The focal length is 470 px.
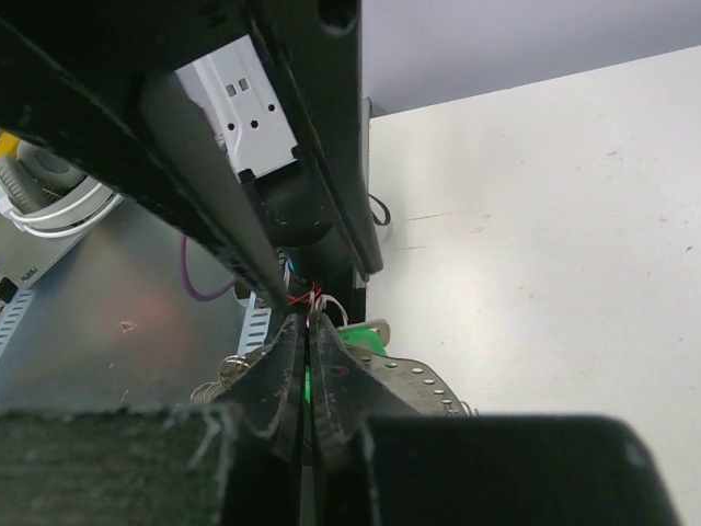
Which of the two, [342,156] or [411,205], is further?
[411,205]

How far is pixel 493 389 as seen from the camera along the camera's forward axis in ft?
1.215

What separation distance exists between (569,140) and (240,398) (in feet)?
1.765

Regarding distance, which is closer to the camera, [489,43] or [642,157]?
[642,157]

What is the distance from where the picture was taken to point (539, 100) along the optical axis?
0.588 metres

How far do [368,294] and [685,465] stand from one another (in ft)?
0.864

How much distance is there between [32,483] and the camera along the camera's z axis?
2.8 cm

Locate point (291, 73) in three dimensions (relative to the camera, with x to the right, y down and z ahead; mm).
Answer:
(-11, -34, 84)

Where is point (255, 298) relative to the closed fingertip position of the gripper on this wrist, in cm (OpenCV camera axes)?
(-8.9, 1.9, 35.2)

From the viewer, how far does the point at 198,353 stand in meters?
0.470

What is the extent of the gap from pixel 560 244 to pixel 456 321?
12.1 cm

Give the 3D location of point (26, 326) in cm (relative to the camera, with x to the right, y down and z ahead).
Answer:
(-41.3, 8.0, 56.7)

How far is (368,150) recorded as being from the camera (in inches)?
24.11

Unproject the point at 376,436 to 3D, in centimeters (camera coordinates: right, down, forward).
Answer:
(0.2, 1.2, 3.2)

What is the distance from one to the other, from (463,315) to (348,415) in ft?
1.187

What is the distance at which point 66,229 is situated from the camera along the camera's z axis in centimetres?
63.2

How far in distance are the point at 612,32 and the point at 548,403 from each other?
20.25 inches

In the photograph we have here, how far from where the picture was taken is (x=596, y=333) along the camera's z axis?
379mm

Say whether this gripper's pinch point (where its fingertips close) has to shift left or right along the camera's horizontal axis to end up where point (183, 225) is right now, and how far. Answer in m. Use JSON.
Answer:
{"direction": "left", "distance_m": 0.024}

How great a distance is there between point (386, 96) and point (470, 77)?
0.394ft

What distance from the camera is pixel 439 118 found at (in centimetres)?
61.7

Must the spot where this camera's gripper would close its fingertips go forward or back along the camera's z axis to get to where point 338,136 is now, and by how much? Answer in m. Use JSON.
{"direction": "back", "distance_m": 0.050}

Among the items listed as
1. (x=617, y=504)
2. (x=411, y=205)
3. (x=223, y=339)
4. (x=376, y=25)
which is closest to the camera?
(x=617, y=504)

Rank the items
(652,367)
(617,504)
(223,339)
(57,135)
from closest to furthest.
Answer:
(617,504)
(57,135)
(652,367)
(223,339)

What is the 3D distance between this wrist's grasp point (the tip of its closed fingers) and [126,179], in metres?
0.076

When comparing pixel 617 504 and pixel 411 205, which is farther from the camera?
pixel 411 205

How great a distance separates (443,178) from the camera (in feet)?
1.782
